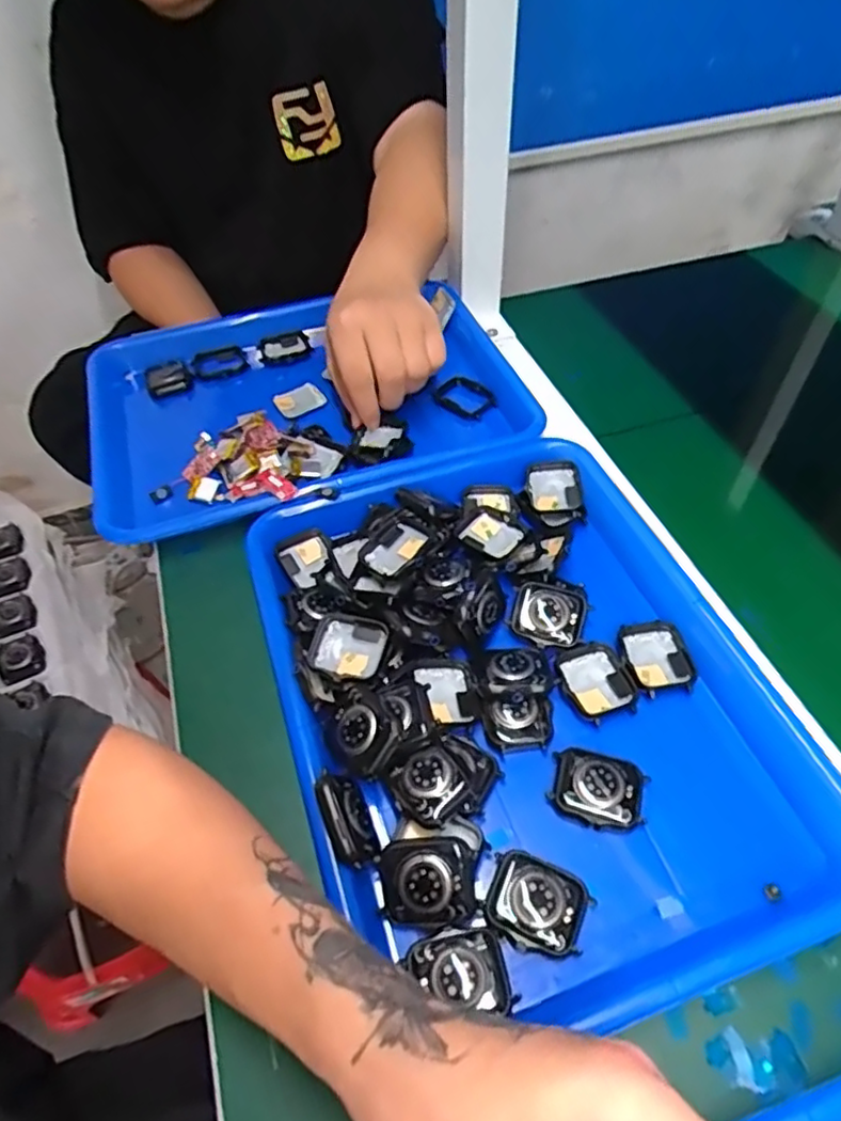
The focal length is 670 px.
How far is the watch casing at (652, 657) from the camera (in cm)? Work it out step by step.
Edge pixels: (643, 623), (669, 689)
Actual span ~ 4.2 cm
Apparent span = sqrt((669 - 643)**2 + (689 - 623)**2) = 71 px
Distance from the camera = focal length * actual span / apparent span = 670 * 4.2 / 71 = 39.6 cm
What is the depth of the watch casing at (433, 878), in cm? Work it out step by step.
Edge pixels: (380, 882), (475, 882)
Actual span ~ 4.4 cm
Apparent span = 475 - 380 = 95 px
Distance from the camera = focal length * actual span / apparent span = 670 * 4.4 / 95 = 31.0 cm
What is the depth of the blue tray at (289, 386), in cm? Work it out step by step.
Edge pixels: (93, 517), (532, 394)
Actual span ~ 38.5 cm
Apparent span = sqrt((532 - 93)**2 + (517 - 394)**2) = 456 px
Distance from the camera = focal length * actual span / apparent span = 670 * 38.5 / 456 = 56.6 cm
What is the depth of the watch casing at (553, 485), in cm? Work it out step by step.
Edge pixels: (523, 488), (581, 488)
Actual span ~ 4.0 cm
Apparent span = 581 - 523 = 58 px
Distance from the camera = focal length * actual span / apparent span = 670 * 4.0 / 58 = 46.2 cm
